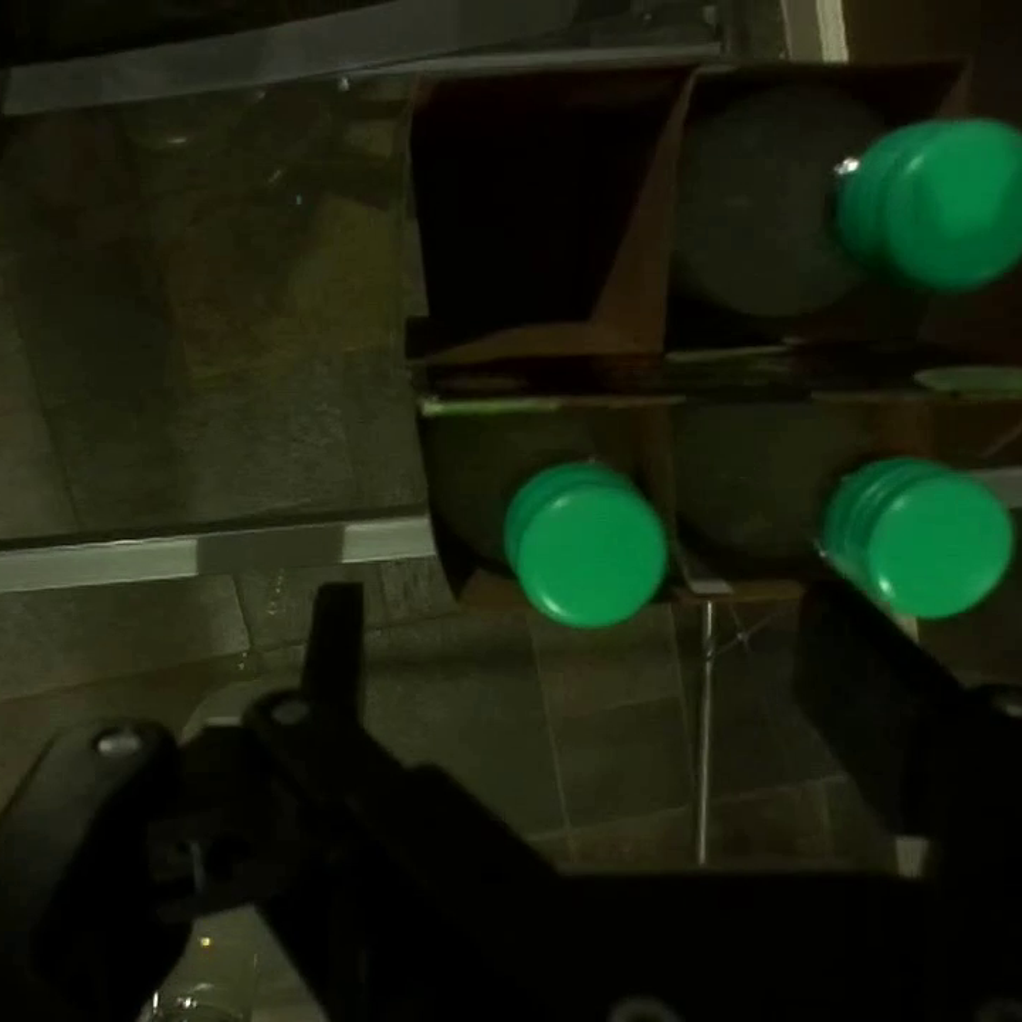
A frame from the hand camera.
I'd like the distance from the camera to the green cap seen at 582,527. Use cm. It's roughly 17.0 cm from the lens.
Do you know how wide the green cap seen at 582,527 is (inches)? About 1.0 in.
